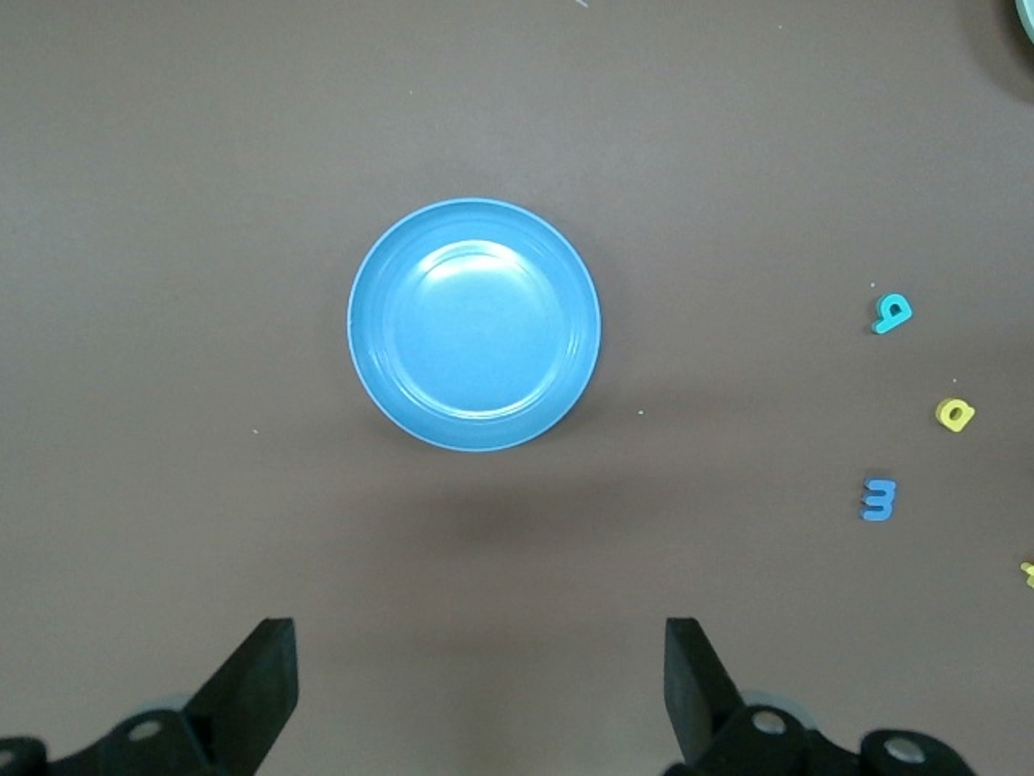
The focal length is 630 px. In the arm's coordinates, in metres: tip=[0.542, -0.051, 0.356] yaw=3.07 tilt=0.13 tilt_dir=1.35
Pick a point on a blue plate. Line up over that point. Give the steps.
Blue plate: pixel (472, 306)
Going straight down, the gripper lands at: (517, 379)
Offset right in the image ≈ -0.034 m
Offset up in the image ≈ 0.060 m
Image right, in the arm's axes = (cos(yaw), sin(yaw)) = (cos(3.07), sin(3.07)) = (-0.997, 0.072)
Image up, in the arm's axes = (-sin(yaw), cos(yaw)) = (-0.072, -0.997)
Move = offset right * image right + offset up * image up = -0.034 * (-0.997, 0.072) + 0.060 * (-0.072, -0.997) = (0.030, -0.062) m
Target = tip + move = (0.542, -0.051) + (0.030, -0.062) = (0.572, -0.113) m
Distance to move = sqrt(0.030^2 + (-0.062)^2) = 0.069 m
Lined up before moving (within 0.02 m)? 0.069 >= 0.02, so no
